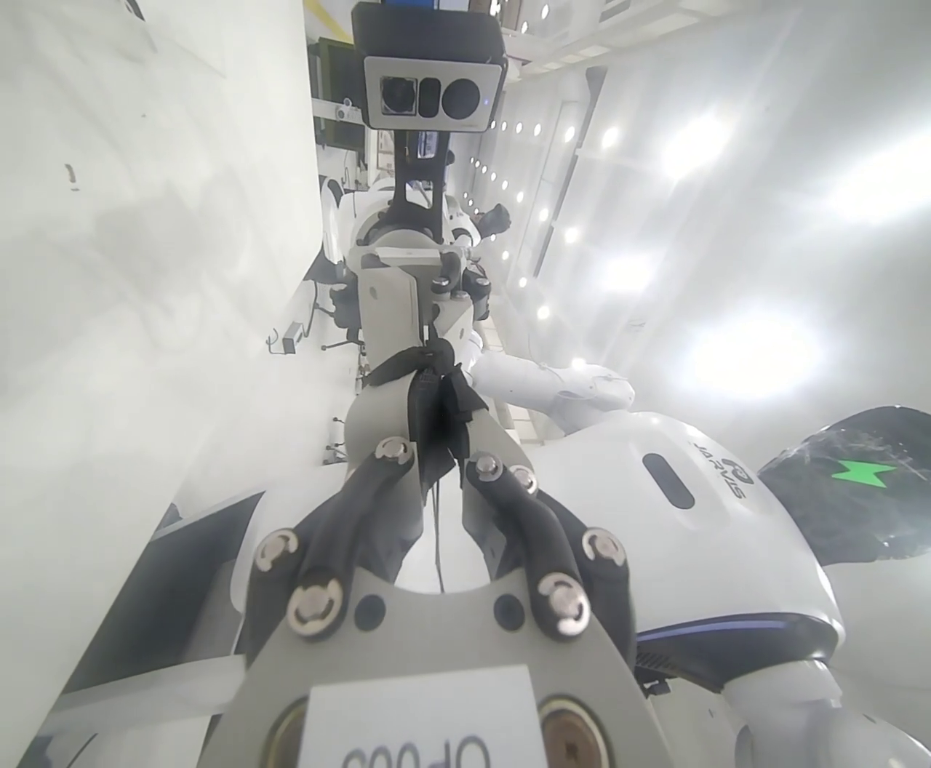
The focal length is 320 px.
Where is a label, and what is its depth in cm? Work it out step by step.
Position in the image: (476, 718)
Opposite edges: (307, 717), (537, 717)
Span in the image = 537 - 307 = 230 px
Actual span ≈ 3.3 cm
Depth = focal length * actual span / span in the image = 320 * 3.3 / 230 = 4.6 cm
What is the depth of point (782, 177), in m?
3.373
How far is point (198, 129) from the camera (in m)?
0.264
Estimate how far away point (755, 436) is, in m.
3.590
